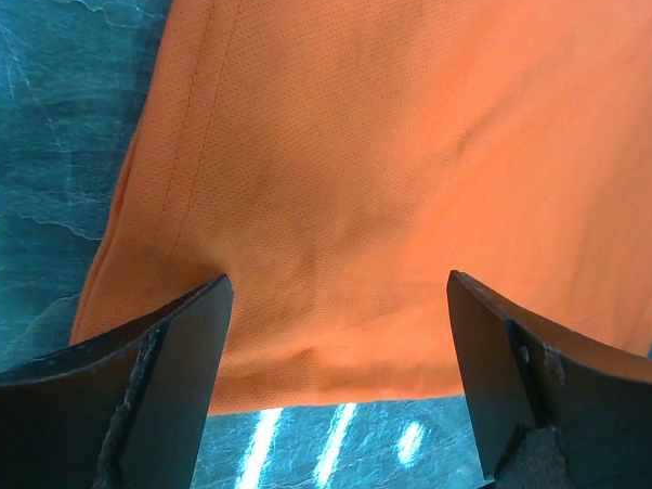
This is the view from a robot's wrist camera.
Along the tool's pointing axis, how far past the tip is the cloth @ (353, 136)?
Moving straight along its axis, the tool tip reaches the level of the cloth @ (353, 136) after 0.047 m.
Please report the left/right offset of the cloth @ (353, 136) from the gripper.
With respect to the gripper tips, the lateral displacement of the cloth @ (353, 136) is 0.006 m right.
